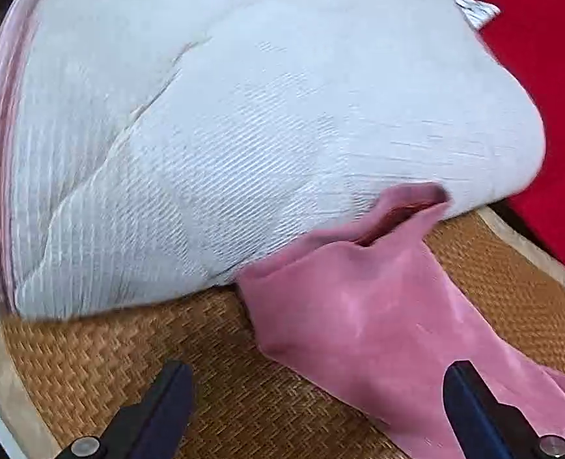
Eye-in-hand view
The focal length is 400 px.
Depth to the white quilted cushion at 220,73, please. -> about 20.5 cm
